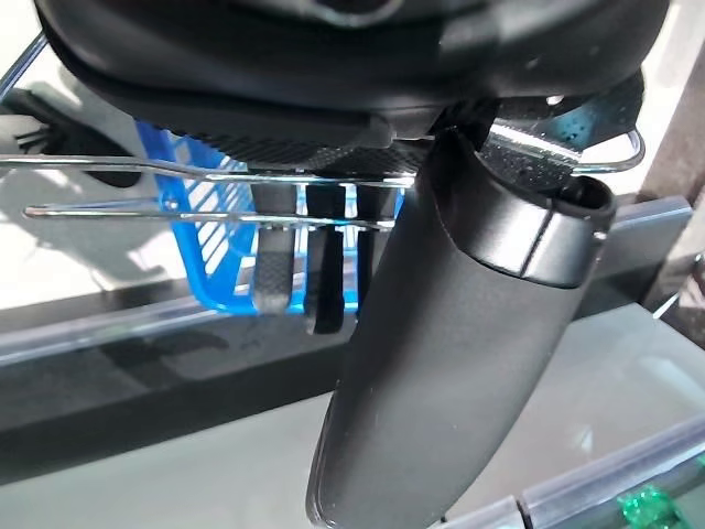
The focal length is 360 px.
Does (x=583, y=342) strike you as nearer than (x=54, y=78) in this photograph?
No

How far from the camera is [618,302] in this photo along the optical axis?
1.062 metres

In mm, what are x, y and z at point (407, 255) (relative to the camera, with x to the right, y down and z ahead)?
(9, -1, 73)

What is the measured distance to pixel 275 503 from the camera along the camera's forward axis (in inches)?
24.56

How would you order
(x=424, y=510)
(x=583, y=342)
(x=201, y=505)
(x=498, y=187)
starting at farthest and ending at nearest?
1. (x=583, y=342)
2. (x=201, y=505)
3. (x=424, y=510)
4. (x=498, y=187)

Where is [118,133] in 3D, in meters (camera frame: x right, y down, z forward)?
(-0.393, -0.207, 0.577)

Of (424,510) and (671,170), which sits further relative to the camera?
(671,170)

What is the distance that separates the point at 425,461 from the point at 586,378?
0.930m

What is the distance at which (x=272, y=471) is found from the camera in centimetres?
67.0

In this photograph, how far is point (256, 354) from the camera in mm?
707

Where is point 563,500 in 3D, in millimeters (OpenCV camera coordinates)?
(236, 280, 422)

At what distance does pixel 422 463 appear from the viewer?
82 mm

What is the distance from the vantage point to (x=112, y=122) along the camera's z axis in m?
0.569

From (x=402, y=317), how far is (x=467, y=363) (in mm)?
16

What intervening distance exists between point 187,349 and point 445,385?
2.227 feet

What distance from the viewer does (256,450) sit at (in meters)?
0.705

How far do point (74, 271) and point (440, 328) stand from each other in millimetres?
817

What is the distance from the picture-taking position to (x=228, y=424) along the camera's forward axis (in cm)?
76.1

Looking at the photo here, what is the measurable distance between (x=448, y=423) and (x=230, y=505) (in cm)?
71.1

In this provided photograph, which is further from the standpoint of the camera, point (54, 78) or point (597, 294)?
point (597, 294)

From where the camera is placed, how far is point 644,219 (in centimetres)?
88.3

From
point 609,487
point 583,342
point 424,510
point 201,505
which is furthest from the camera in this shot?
point 583,342

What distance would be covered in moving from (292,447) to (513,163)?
768 mm
